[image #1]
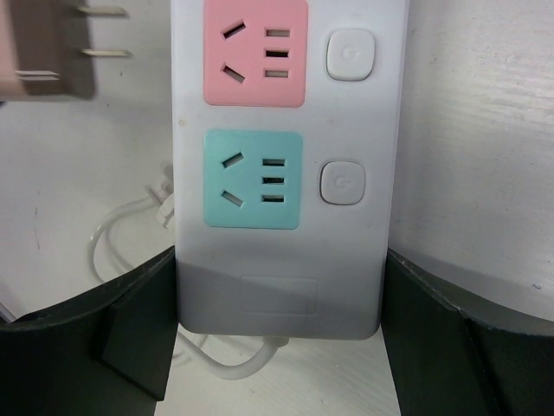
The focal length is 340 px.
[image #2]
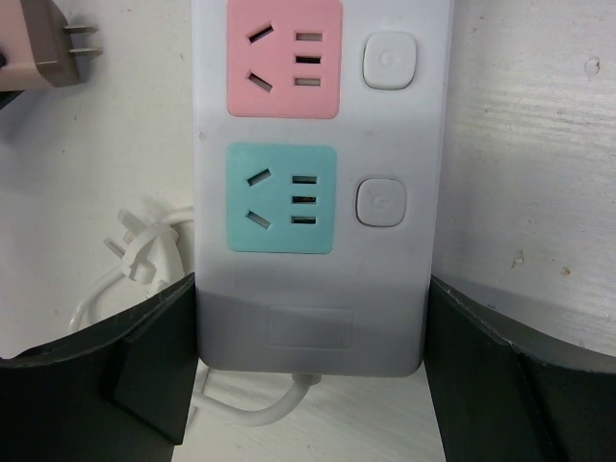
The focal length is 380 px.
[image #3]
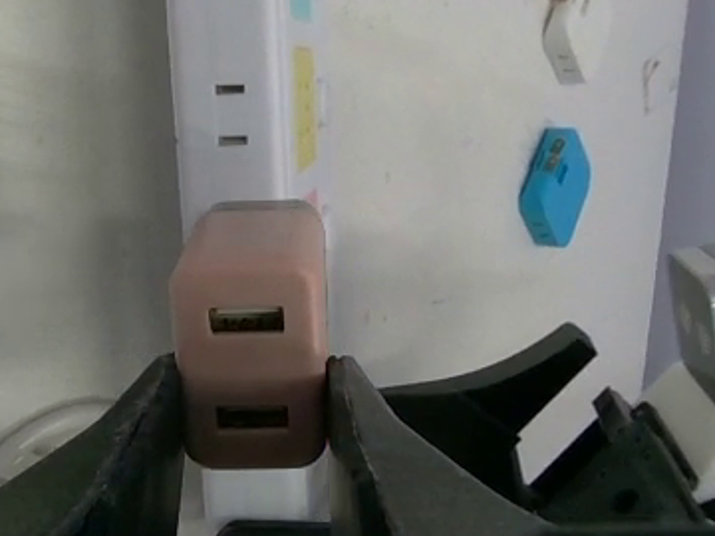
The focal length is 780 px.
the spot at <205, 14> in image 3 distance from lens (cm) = 18.5
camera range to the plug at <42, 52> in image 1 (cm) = 10.9
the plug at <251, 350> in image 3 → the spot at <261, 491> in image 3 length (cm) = 10.2
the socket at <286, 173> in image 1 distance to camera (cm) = 11.7
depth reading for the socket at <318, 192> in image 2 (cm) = 11.7
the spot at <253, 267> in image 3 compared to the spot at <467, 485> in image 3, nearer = spot at <467, 485> in image 3
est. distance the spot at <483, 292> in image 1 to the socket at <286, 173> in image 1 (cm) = 9.0
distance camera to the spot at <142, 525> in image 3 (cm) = 9.1
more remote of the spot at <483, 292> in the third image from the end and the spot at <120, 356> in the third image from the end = spot at <483, 292> in the third image from the end
